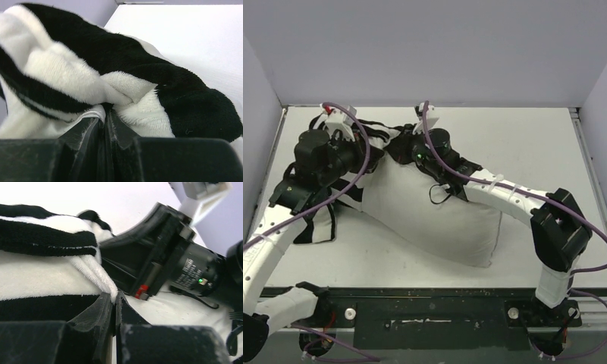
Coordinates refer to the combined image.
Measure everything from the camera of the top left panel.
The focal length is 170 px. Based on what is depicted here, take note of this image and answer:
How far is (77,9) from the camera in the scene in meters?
0.571

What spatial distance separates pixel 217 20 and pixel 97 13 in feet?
1.361

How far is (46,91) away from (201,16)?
0.456 m

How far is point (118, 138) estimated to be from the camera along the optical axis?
78 millimetres

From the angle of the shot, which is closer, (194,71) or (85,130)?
(85,130)

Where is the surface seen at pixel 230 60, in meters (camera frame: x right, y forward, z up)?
(0.222, 0.357, 0.062)

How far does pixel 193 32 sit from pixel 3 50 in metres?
0.429

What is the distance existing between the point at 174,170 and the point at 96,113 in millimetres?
95

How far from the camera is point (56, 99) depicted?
4.63 inches

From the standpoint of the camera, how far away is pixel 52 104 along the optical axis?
116mm

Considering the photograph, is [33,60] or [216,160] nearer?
[216,160]

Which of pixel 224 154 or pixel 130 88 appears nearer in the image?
pixel 224 154

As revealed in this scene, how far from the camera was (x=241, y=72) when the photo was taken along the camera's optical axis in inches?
13.32

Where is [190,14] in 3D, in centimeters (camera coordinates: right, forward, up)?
(18.4, 46.3, 20.8)

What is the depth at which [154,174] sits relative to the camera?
1.20 inches

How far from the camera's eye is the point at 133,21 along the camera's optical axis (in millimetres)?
567

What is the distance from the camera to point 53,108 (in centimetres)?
11.6
